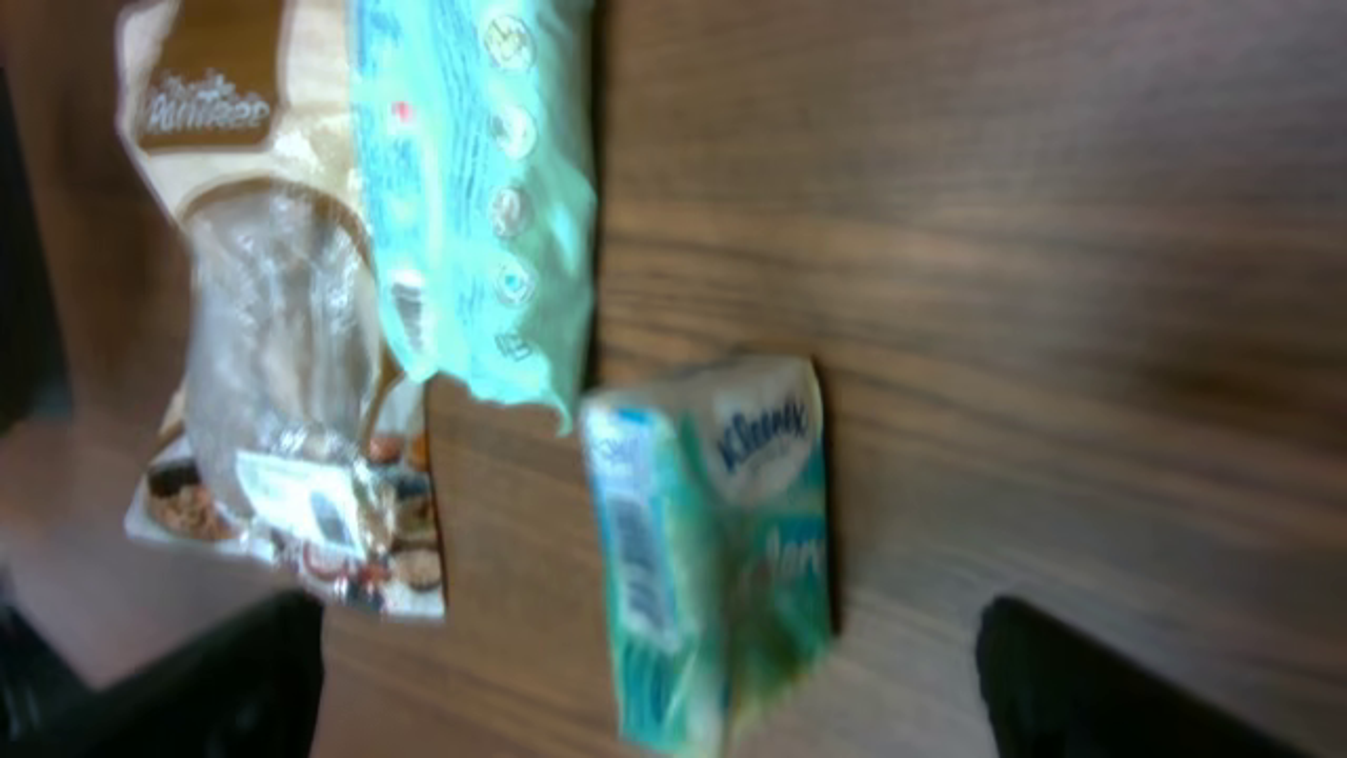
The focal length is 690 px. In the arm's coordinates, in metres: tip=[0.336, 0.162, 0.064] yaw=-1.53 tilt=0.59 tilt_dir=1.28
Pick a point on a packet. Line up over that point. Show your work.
Packet: pixel (704, 441)
Where the gripper would land: (824, 482)
Offset right in the image ~ -0.012 m
Offset up in the image ~ 0.017 m
Image right, in the arm's axes = (cos(yaw), sin(yaw)) = (cos(-1.53), sin(-1.53)) = (0.041, -0.999)
Image up, in the arm's axes = (-sin(yaw), cos(yaw)) = (0.999, 0.041)
Move = offset right * image right + offset up * image up = -0.012 * (0.041, -0.999) + 0.017 * (0.999, 0.041) = (0.016, 0.013) m
Target = tip + move = (0.336, 0.162) + (0.016, 0.013) = (0.352, 0.175) m
Distance to move = sqrt(0.016**2 + 0.013**2) = 0.021 m
Lined up already (within 0.02 m)? 0.021 >= 0.02, so no
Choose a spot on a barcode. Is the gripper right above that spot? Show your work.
Barcode: pixel (634, 529)
Where the gripper would land: (824, 482)
Offset right in the image ~ -0.023 m
Offset up in the image ~ -0.001 m
Image right, in the arm's axes = (cos(yaw), sin(yaw)) = (cos(-1.53), sin(-1.53)) = (0.041, -0.999)
Image up, in the arm's axes = (-sin(yaw), cos(yaw)) = (0.999, 0.041)
Move = offset right * image right + offset up * image up = -0.023 * (0.041, -0.999) + (-0.001) * (0.999, 0.041) = (-0.002, 0.023) m
Target = tip + move = (0.336, 0.162) + (-0.002, 0.023) = (0.334, 0.185) m
Distance to move = sqrt((-0.002)**2 + 0.023**2) = 0.023 m
Lined up (within 0.02 m)? 0.023 >= 0.02, so no
